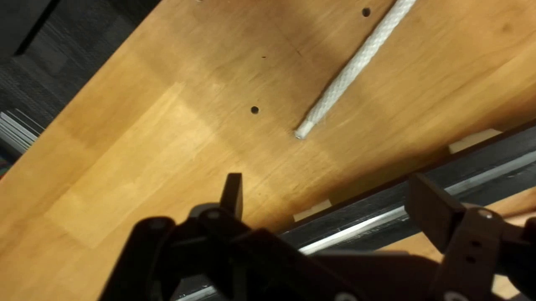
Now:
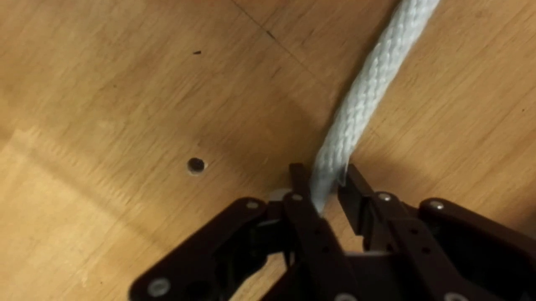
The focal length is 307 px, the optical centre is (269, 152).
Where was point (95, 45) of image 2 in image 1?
[217, 48]
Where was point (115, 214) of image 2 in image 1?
[213, 128]
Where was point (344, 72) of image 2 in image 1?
[331, 75]
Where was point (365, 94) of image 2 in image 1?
[337, 87]
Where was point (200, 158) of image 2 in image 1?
[257, 106]
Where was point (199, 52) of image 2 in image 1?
[264, 57]
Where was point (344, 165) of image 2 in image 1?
[321, 117]
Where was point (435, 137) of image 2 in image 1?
[371, 111]
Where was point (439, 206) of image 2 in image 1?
on the gripper
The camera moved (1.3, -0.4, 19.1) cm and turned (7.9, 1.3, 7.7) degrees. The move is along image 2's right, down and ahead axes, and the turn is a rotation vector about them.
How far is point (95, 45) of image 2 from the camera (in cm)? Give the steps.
In image 1: (217, 48)
Lens distortion: small
Without the rotation = (217, 48) rotated by (-7.9, -1.3, -7.7) degrees = (201, 101)
Disparity in x = 201 - 95 = 106 px
Pixels from centre = 201 - 269 = -68 px
Depth = (focal length * move right - pixels from centre * move ahead) / disparity = (307 * 1.3 - (-68) * 19.1) / 106 = (399.1 - (-1298.8)) / 106 = 1697.9 / 106 = 16.0 cm
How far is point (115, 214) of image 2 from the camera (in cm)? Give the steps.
In image 1: (213, 128)
Lens distortion: small
Without the rotation = (213, 128) rotated by (-7.9, -1.3, -7.7) degrees = (206, 178)
Disparity in x = 206 - 115 = 91 px
Pixels from centre = 206 - 269 = -63 px
Depth = (focal length * move right - pixels from centre * move ahead) / disparity = (307 * 1.3 - (-63) * 19.1) / 91 = (399.1 - (-1203.3)) / 91 = 1602.4 / 91 = 17.6 cm
